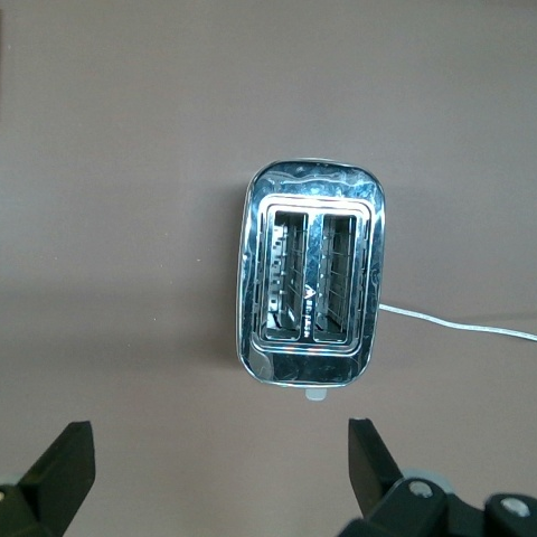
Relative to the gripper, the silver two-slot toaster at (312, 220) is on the right.
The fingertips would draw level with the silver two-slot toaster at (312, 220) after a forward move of 0.309m.
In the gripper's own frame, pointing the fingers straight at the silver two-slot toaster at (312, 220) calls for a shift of 0.081m to the right and 0.077m up.
